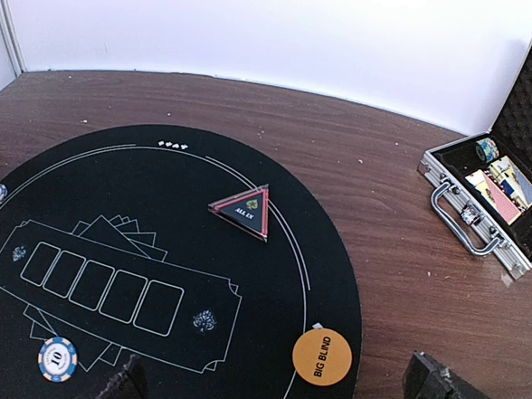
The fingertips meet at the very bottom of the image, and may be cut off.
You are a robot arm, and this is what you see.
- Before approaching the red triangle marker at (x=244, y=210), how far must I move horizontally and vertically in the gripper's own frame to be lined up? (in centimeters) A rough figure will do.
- left 3 cm, then down 3 cm
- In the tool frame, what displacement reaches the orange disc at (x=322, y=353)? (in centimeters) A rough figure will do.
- right 4 cm, then down 11 cm, then forward 10 cm
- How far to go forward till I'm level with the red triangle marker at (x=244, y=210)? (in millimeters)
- 221 mm
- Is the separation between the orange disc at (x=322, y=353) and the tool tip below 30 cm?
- yes
